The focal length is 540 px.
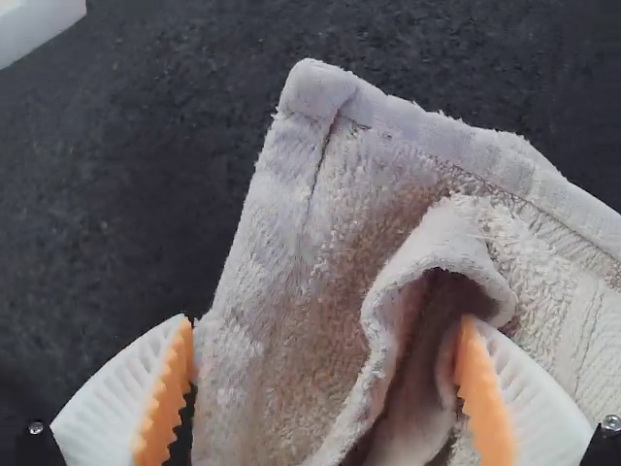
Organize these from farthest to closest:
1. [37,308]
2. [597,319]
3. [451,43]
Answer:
[37,308] > [451,43] > [597,319]

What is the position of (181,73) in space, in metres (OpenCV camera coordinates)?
(-0.056, -0.070, 0.203)

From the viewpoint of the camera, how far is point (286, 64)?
0.606 ft

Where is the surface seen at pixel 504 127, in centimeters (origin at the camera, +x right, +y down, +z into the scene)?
(5.6, -3.5, 15.0)

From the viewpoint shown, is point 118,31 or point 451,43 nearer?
point 451,43

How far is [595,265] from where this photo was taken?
129 millimetres

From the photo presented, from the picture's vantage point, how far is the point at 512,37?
0.16m

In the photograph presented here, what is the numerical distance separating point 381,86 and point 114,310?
126 mm

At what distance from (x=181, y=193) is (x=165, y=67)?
0.06 m

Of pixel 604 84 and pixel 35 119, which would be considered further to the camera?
pixel 35 119

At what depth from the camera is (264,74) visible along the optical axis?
0.19 meters

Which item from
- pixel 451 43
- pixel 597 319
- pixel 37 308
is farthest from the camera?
pixel 37 308

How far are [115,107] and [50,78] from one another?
2.72 inches

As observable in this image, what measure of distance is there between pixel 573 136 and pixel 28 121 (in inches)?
10.03

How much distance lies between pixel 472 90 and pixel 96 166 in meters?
0.15

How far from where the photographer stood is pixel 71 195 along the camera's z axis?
0.693 feet

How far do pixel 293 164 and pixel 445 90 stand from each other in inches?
2.41

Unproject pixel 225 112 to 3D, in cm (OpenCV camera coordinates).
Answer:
(-3.4, -4.9, 19.0)

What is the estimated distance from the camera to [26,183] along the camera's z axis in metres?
0.23

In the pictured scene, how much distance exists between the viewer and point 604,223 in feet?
0.42

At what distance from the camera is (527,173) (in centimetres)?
13.3

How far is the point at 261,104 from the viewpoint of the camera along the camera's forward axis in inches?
7.26
